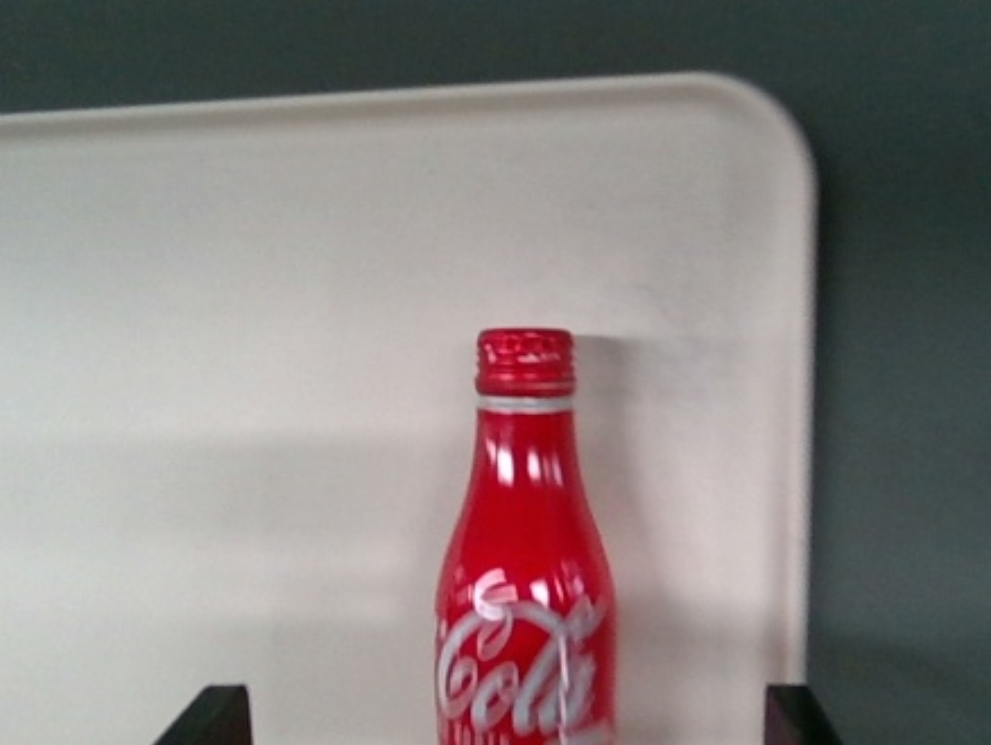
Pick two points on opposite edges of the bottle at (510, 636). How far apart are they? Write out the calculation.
Physical size ≈ 5.2 cm
Endpoints: (437, 636), (616, 636)
Apparent size = 616 - 437 = 179 px
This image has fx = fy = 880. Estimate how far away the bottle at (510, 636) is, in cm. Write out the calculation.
Distance from the camera = focal length * physical size / apparent size = 880 * 5.2 / 179 = 25.6 cm
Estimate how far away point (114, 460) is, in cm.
32.4
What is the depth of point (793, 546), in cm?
27.9
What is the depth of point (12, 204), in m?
0.326
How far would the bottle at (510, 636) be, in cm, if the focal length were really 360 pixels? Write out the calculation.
Distance from the camera = focal length * physical size / apparent size = 360 * 5.2 / 179 = 10.5 cm
